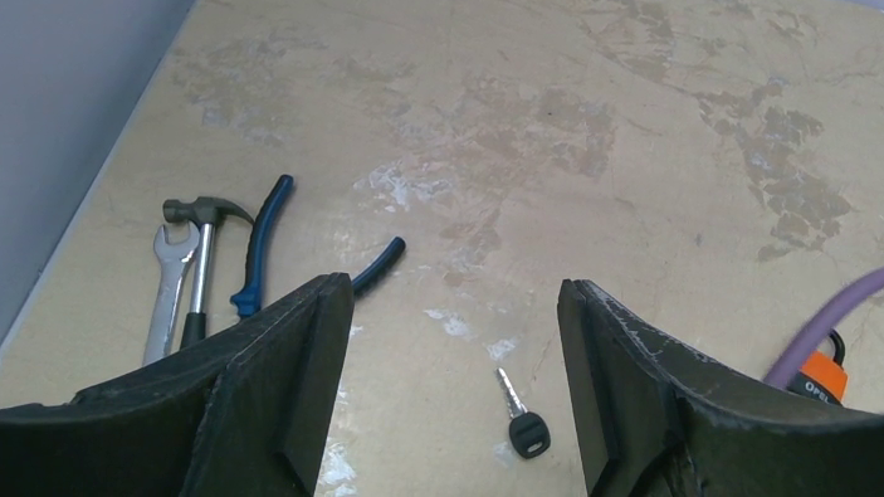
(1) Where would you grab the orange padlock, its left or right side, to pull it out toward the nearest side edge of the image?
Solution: Right.
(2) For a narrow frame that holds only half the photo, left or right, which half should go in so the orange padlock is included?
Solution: Right.
